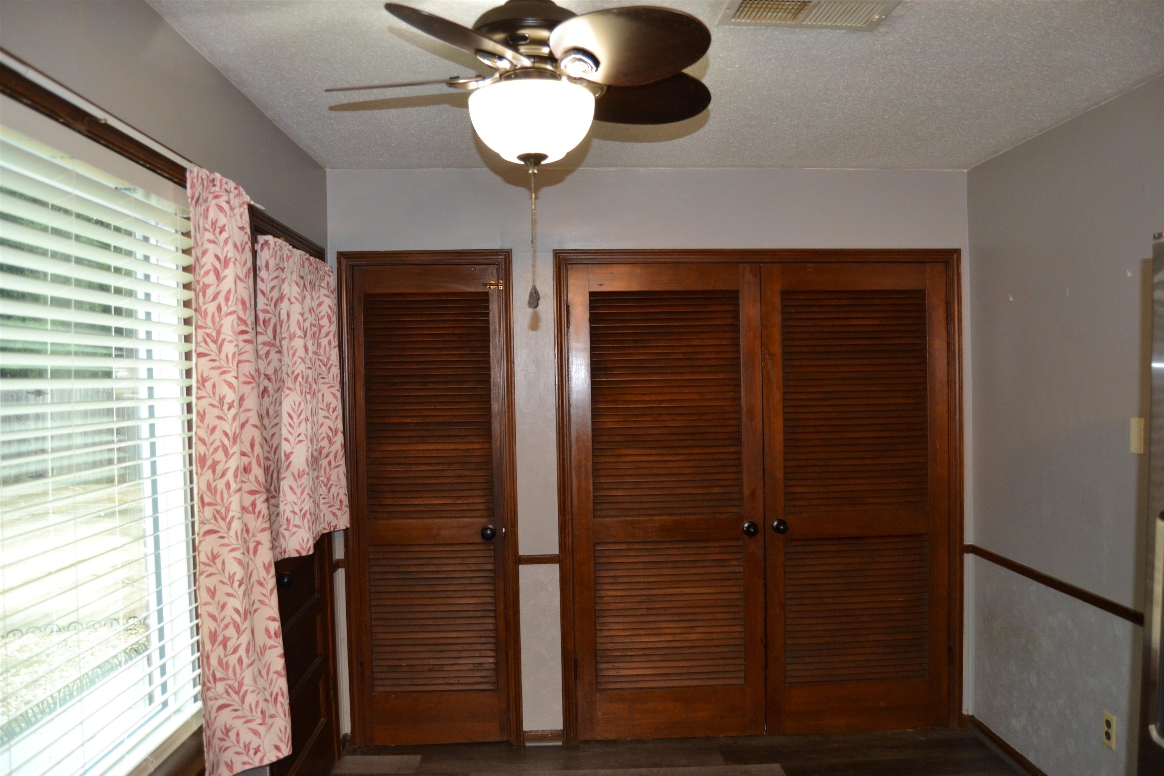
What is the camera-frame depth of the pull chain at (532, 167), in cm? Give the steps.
Edge pixels: (535, 152), (528, 307)
Physical size across the view: about 32.9 cm
Apparent size = sqrt((535 - 528)^2 + (307 - 152)^2) = 155 px
Focal length: about 870 px
Depth = focal length * physical size / apparent size = 870 * 32.9 / 155 = 184.7 cm
